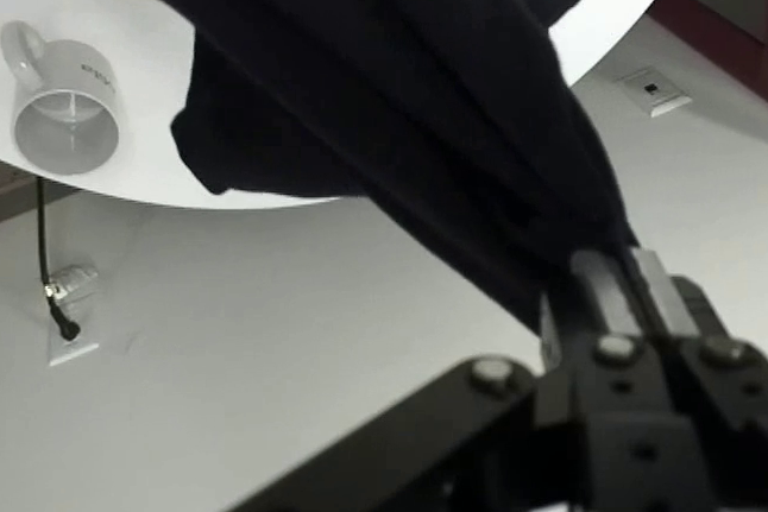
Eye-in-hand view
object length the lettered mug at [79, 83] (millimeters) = 109
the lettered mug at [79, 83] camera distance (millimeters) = 667
